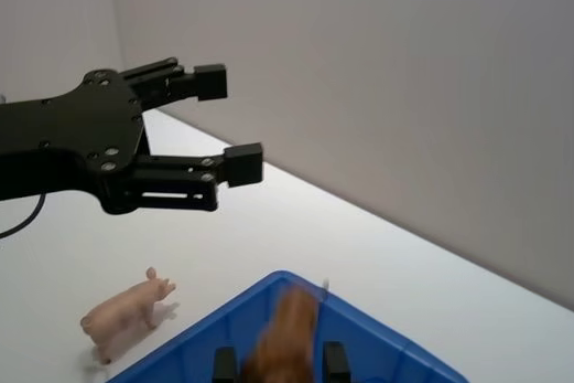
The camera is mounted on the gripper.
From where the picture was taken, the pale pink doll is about 0.376 meters away.
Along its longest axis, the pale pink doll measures 0.087 meters.
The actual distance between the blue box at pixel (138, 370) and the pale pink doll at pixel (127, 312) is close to 0.096 meters.
